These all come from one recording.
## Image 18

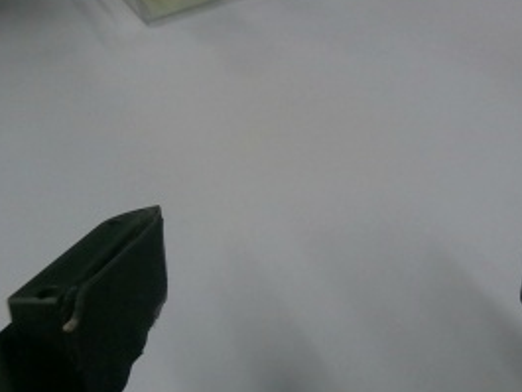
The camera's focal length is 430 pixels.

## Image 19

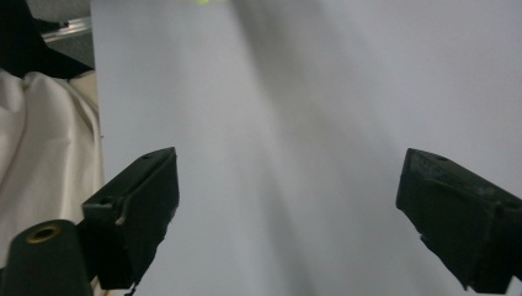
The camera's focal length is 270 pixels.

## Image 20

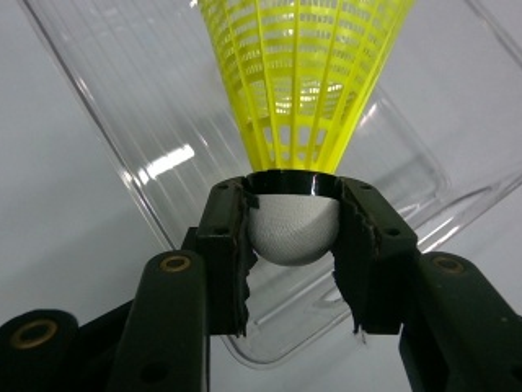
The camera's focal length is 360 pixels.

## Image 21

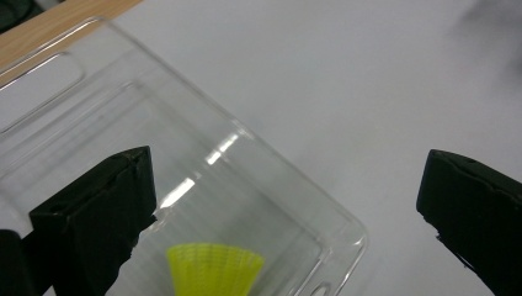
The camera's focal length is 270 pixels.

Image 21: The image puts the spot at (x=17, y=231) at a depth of 21.0 centimeters.
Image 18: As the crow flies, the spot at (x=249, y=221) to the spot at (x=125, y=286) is 14.1 centimeters.
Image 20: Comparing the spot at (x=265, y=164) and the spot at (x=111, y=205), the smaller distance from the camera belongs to the spot at (x=265, y=164).
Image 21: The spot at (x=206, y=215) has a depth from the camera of 22.3 centimeters.
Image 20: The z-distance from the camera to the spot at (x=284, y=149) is 9.5 centimeters.
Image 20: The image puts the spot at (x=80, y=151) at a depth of 18.3 centimeters.
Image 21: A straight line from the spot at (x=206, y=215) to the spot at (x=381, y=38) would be 28.0 centimeters long.
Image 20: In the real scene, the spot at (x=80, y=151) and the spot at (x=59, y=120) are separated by 2.1 centimeters, point to point.
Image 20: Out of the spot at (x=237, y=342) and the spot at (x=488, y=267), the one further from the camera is the spot at (x=488, y=267).
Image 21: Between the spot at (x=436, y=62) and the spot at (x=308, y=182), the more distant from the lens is the spot at (x=436, y=62).
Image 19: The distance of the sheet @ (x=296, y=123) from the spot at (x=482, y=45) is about 21.5 centimeters.
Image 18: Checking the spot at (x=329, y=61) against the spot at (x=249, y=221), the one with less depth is the spot at (x=249, y=221).
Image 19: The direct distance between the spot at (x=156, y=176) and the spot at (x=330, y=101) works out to 20.7 centimeters.
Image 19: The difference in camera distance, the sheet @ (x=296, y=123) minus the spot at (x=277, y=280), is 5.2 centimeters.
